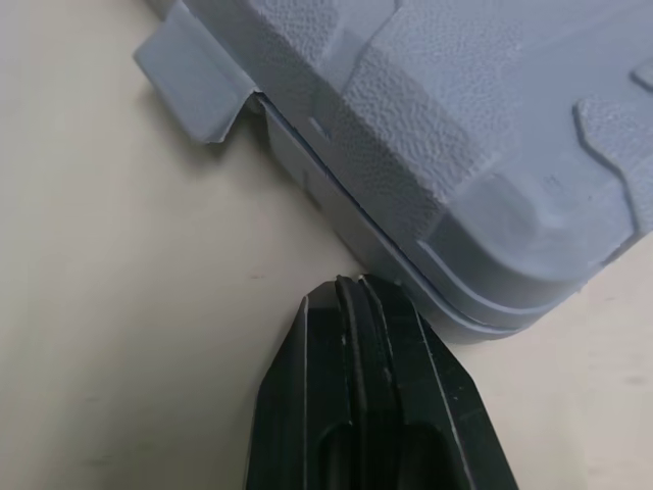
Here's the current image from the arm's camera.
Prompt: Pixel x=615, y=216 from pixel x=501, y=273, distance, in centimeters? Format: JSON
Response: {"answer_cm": 2.0}

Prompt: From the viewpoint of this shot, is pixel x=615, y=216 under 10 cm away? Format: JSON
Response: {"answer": true}

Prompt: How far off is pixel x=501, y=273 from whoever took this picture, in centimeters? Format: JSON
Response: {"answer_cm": 6.4}

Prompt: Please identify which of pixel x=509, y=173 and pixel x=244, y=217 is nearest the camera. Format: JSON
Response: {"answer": "pixel x=509, y=173"}

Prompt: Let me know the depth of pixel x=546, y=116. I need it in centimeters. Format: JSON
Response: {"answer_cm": 6.7}

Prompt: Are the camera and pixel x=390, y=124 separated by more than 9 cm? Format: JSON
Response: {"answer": false}

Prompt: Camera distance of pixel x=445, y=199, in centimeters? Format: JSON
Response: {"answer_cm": 6.3}

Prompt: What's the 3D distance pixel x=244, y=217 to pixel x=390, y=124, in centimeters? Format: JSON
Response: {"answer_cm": 5.3}

